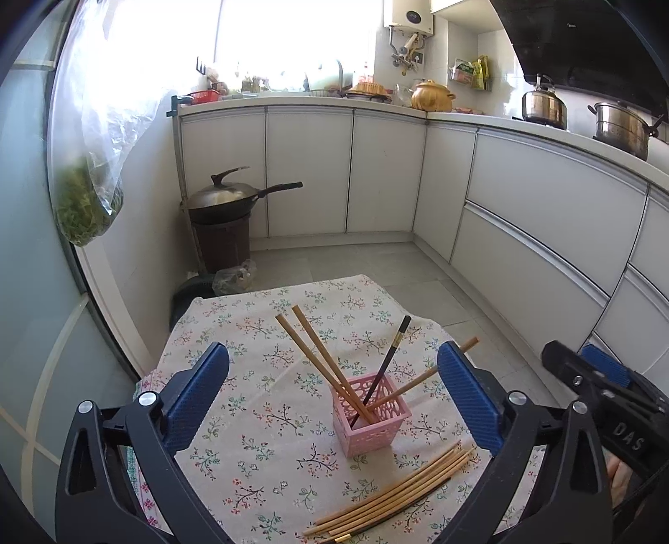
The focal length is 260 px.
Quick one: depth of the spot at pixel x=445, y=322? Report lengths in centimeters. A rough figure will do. Roughly 93cm.
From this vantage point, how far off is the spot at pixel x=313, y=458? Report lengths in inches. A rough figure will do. Roughly 11in.
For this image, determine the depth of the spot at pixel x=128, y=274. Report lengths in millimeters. Roughly 541mm.
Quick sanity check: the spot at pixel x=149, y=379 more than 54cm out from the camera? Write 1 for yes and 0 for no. 0
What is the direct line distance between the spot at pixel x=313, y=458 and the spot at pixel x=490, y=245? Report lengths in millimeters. Roughly 921mm.
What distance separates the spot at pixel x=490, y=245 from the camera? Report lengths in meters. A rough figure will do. Roughly 0.86m.
